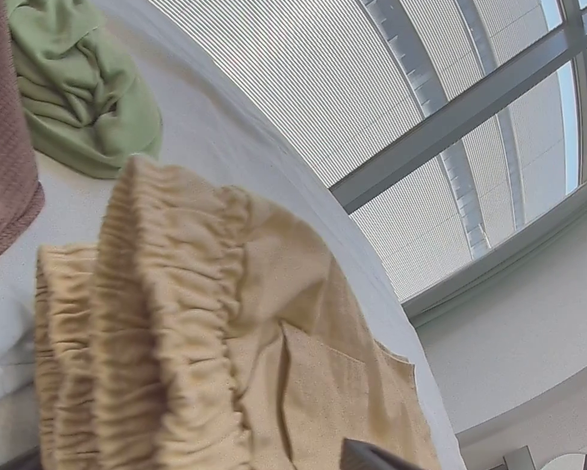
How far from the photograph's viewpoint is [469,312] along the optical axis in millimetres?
1942

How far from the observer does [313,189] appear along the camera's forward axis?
0.814 metres

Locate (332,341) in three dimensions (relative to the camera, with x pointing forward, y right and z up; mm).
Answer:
(173, 24, -59)

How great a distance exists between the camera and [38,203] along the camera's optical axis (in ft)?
0.265

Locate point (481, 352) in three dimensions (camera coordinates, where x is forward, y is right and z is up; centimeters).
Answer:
(178.5, 120.0, -66.0)

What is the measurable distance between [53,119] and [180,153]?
0.116 m

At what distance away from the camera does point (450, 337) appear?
1.926 meters

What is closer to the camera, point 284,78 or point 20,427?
point 20,427

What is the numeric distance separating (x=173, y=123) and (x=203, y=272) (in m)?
0.221

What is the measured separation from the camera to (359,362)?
20.0 centimetres

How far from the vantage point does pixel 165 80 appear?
30.3 cm

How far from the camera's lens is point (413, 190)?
5.192 ft

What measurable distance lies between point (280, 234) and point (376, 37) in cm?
135.4

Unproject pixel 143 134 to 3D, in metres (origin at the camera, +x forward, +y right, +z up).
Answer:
(0.138, -0.069, 0.051)

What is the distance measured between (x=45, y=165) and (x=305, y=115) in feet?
4.216

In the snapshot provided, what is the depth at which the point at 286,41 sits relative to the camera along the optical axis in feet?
3.515

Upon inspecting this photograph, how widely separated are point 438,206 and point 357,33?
95.5 centimetres

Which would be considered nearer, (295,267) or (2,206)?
(2,206)

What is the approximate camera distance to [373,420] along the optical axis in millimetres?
214

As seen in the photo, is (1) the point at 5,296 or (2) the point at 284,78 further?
(2) the point at 284,78

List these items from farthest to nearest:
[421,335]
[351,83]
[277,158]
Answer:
[421,335] → [351,83] → [277,158]

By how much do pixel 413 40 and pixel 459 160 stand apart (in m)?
0.604

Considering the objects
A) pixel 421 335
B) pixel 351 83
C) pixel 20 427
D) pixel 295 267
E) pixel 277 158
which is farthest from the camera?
pixel 421 335
